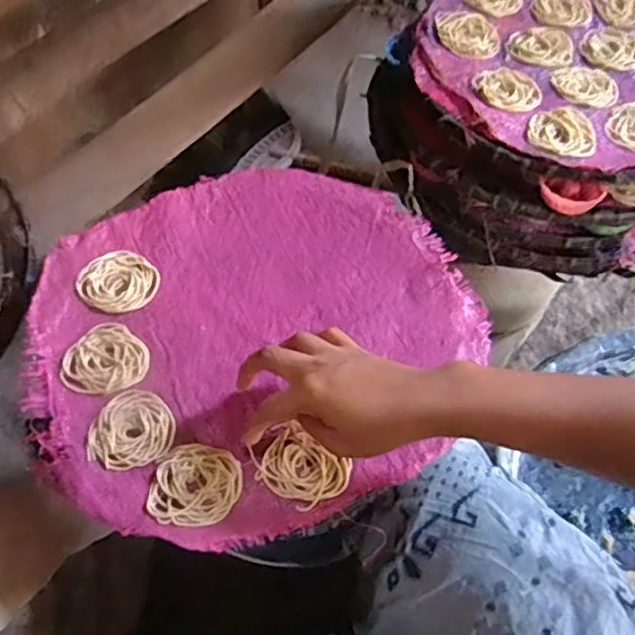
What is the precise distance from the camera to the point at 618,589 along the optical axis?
0.487m

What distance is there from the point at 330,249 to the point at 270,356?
18.8 centimetres

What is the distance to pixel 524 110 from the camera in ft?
2.243

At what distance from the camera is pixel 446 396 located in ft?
1.321

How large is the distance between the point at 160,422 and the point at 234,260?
0.599 ft

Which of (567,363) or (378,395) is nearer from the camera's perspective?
(378,395)

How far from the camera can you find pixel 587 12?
0.779 metres

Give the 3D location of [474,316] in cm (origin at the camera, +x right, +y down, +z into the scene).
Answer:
(13.8, 0.2, 55.8)

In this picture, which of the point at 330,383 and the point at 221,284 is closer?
the point at 330,383

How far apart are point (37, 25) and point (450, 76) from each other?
0.698 metres

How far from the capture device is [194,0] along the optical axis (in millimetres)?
919

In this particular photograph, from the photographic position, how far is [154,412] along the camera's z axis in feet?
1.651

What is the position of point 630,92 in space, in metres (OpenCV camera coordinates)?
(0.335, -0.237, 0.704)

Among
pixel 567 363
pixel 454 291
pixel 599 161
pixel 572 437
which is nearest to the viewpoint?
pixel 572 437

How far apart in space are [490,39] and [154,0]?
17.59 inches

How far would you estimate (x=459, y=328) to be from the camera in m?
0.550

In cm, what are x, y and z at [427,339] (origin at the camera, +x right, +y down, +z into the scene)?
(9.4, 2.1, 54.3)

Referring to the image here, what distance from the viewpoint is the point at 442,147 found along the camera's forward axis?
70.9 centimetres

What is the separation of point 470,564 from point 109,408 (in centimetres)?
31.9

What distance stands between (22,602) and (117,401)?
7.43 inches

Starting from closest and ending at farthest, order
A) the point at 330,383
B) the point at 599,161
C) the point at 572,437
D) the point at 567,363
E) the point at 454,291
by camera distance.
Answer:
the point at 572,437, the point at 330,383, the point at 454,291, the point at 599,161, the point at 567,363

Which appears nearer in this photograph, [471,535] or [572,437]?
[572,437]

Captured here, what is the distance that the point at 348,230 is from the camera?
62.2cm
